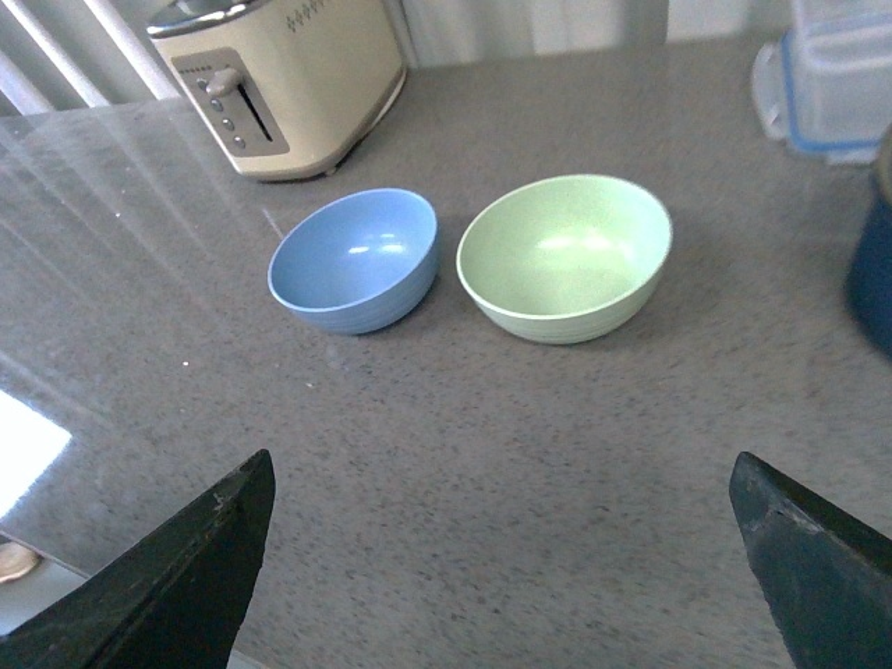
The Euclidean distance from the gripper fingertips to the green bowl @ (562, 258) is 31.3 cm.
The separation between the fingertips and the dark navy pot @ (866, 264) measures 28.8 cm.
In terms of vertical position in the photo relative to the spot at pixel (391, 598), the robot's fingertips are further up.
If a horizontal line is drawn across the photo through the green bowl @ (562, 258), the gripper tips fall below it.
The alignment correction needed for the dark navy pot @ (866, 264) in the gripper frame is 21.0 cm to the right and 3.9 cm down.
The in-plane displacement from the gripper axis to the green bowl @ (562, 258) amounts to 7.3 cm to the right and 7.7 cm down.
